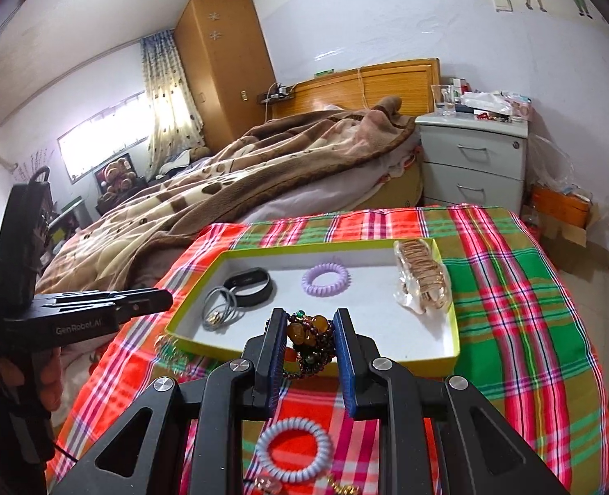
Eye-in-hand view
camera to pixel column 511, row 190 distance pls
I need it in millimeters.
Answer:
585 mm
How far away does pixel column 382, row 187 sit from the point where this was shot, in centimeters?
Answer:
76.5 cm
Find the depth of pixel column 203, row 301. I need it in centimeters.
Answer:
29.3 cm
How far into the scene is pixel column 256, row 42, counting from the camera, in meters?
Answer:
1.623 m
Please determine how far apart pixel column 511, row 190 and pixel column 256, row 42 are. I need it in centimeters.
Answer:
217.7 cm
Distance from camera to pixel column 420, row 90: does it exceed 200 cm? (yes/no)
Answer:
no
